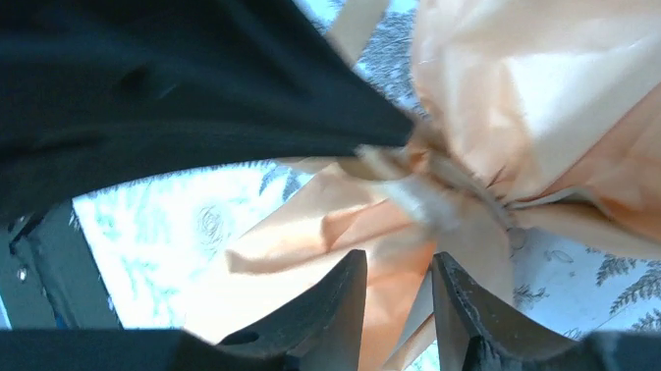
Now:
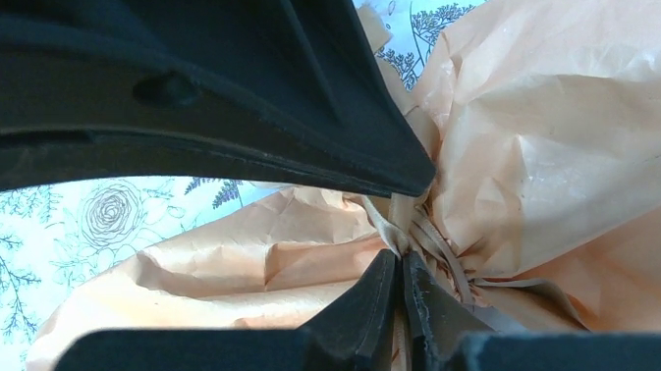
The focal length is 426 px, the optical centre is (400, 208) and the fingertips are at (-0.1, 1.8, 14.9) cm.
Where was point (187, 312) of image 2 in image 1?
[274, 283]
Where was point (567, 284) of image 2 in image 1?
[599, 187]
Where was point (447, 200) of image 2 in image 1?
[461, 138]
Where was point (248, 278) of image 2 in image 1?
[312, 248]
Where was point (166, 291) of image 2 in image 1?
[252, 272]
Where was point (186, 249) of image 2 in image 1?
[257, 239]
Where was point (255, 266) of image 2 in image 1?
[314, 237]
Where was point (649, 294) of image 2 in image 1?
out of view
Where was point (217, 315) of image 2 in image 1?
[296, 280]
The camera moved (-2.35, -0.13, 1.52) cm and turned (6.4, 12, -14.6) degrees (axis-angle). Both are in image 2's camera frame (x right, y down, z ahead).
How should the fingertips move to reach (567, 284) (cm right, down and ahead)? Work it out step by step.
Same point in image 1: (599, 187)
Lens distortion: small
With the camera's turn undone = (599, 187) rotated by (-6.4, -12, 14.6) degrees = (493, 271)
Shift in x = 493 − 567 = -74 px
Pixels from centre = 493 − 400 = 93 px
Depth = (focal length × move right − pixels from centre × move ahead) ÷ shift = (426 × (-2.35) − 93 × 1.52) ÷ (-74) = (-1001.1 − 141.36) ÷ (-74) = -1142.46 ÷ (-74) = 15.4 cm
Right of the camera = (x − centre x) × depth ÷ focal length = (567 − 400) × 15.4 ÷ 426 = 6.0 cm
Down from the camera = (y − centre y) × depth ÷ focal length = (284 − 208) × 15.4 ÷ 426 = 2.7 cm
From the fingertips = (right, down, depth) − fingertips = (6.0, 2.7, 15.4) − (-0.1, 1.8, 14.9) = (6.1, 0.9, 0.5) cm
Between the fingers? no
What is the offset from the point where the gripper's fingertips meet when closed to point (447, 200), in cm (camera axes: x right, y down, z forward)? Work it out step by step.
Same point in image 1: (461, 138)
Lens distortion: small
With the camera's turn undone = (461, 138) rotated by (-6.4, -12, 14.6) degrees = (381, 192)
Shift in x = 381 − 447 = -66 px
Pixels from centre = 381 − 400 = -19 px
Depth = (focal length × move right − pixels from centre × move ahead) ÷ shift = (426 × (-2.35) − (-19) × 1.52) ÷ (-66) = (-1001.1 − (-28.88)) ÷ (-66) = -972.22 ÷ (-66) = 14.7 cm
Right of the camera = (x − centre x) × depth ÷ focal length = (447 − 400) × 14.7 ÷ 426 = 1.6 cm
Down from the camera = (y − centre y) × depth ÷ focal length = (200 − 208) × 14.7 ÷ 426 = -0.3 cm
From the fingertips = (right, down, depth) − fingertips = (1.6, -0.3, 14.7) − (-0.1, 1.8, 14.9) = (1.7, -2.1, -0.2) cm
Between the fingers? maybe
